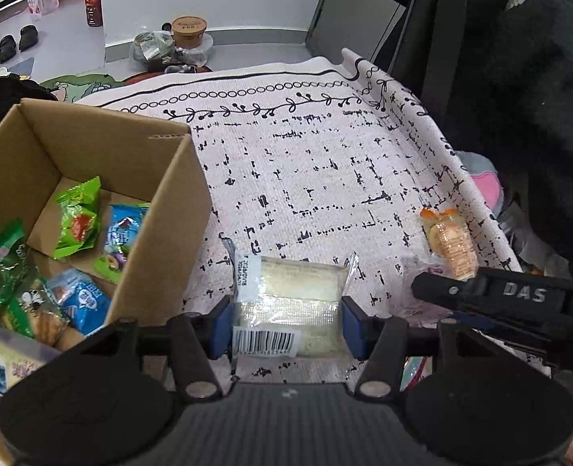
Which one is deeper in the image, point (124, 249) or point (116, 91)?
point (116, 91)
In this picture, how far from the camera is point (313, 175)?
0.26 m
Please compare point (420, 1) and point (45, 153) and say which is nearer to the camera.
point (45, 153)
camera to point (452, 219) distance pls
0.24 m
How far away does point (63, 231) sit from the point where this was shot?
0.17 m
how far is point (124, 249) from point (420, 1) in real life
0.41 m
